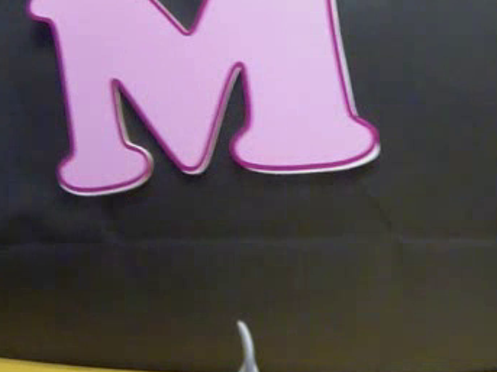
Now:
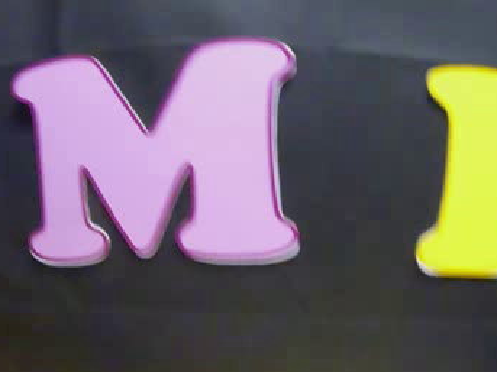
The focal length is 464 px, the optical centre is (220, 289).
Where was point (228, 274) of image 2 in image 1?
[295, 187]
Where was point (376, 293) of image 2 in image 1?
[467, 207]
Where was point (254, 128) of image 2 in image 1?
[312, 20]
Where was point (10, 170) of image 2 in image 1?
[32, 97]
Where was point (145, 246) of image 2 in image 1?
[195, 161]
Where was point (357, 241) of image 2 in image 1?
[442, 145]
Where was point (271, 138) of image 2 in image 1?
[333, 29]
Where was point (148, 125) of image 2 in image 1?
[188, 26]
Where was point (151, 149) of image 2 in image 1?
[193, 52]
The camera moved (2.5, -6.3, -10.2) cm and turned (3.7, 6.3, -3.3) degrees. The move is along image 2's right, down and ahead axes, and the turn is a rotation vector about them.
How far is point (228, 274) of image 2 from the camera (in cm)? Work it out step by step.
Same point in image 1: (295, 187)
Lens distortion: too large to triangulate
Depth ≈ 61.2 cm
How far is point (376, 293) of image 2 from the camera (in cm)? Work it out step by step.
Same point in image 1: (467, 207)
Lens distortion: too large to triangulate
Depth ≈ 60.4 cm
